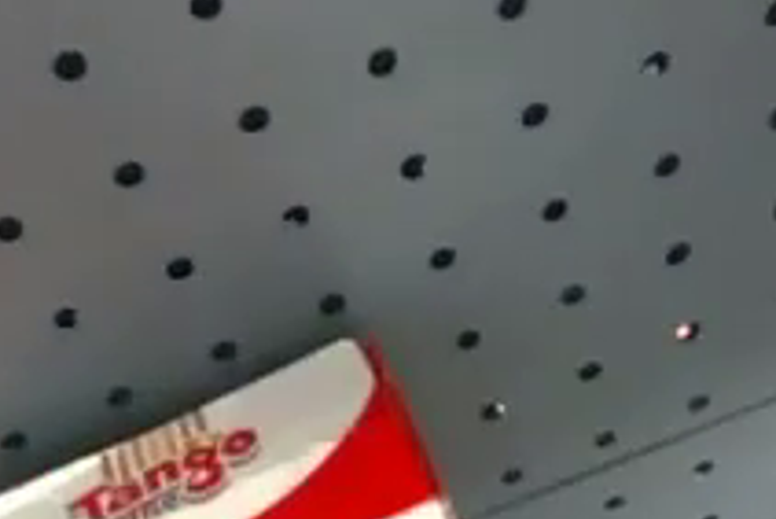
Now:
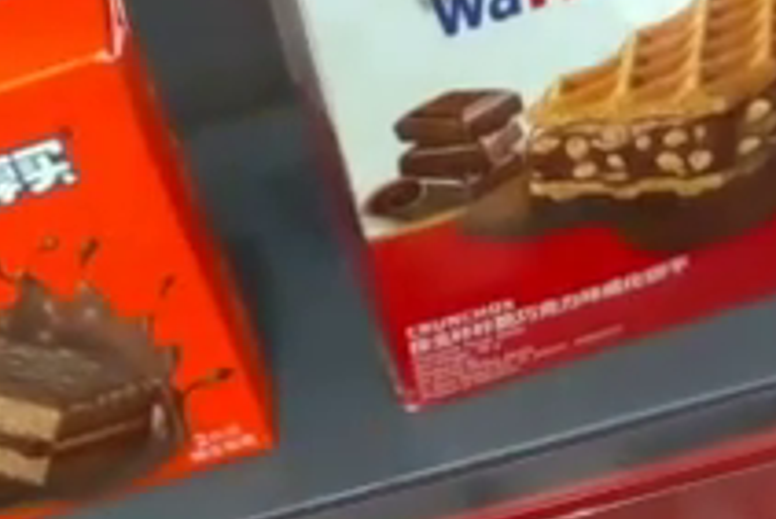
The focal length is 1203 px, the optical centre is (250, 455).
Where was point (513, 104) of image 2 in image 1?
moved
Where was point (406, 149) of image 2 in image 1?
moved
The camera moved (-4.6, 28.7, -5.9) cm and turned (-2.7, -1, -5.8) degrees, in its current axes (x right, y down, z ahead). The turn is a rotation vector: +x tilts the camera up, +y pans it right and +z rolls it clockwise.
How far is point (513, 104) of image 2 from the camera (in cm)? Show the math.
Same point in image 1: it moved, so can't triangulate
Estimated depth ≈ 19.4 cm
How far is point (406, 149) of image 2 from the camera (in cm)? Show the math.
Same point in image 1: it moved, so can't triangulate
Estimated depth ≈ 19.7 cm
